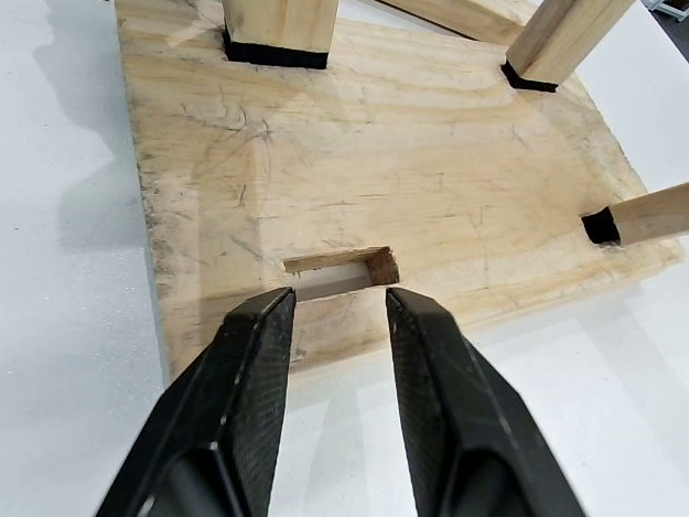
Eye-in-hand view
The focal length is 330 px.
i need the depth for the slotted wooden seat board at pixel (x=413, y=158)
147 mm
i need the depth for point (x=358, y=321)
110 mm
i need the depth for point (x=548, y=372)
138 mm
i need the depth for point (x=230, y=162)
118 mm
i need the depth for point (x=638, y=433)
141 mm
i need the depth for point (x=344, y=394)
110 mm
